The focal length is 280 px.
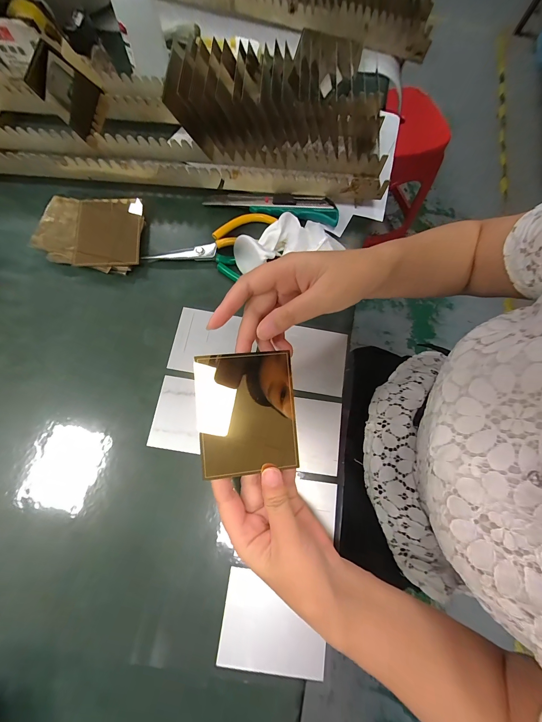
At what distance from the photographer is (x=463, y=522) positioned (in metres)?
0.219

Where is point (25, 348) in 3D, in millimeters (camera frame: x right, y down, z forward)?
(-294, -15, 333)

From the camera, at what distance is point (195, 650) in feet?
0.857

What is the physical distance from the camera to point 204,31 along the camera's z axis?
475 mm

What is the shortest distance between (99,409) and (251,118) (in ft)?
1.217

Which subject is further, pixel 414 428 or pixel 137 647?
pixel 414 428

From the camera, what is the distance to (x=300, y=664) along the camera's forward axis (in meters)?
0.263

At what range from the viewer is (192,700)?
0.248m

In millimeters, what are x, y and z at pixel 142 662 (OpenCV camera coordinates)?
(-118, 278, 256)

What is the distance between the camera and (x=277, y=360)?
239 millimetres

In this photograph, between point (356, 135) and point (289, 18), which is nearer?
point (356, 135)

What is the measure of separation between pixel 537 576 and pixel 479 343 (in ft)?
0.579

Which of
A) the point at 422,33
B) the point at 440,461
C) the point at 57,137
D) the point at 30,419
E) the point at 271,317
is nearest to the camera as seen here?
the point at 271,317

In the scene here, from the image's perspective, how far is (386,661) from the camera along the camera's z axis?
0.215 metres

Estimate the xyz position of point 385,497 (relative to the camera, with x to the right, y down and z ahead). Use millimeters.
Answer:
(152, 183, 370)

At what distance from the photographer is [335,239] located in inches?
15.03

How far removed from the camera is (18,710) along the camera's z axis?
241mm

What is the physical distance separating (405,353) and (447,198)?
2.532ft

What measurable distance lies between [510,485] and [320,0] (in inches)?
27.50

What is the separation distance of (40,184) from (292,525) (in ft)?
1.721

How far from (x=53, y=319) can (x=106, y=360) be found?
0.297ft

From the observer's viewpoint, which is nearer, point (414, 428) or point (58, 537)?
point (58, 537)

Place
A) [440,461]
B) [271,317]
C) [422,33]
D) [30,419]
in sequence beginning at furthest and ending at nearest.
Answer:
[422,33]
[30,419]
[440,461]
[271,317]
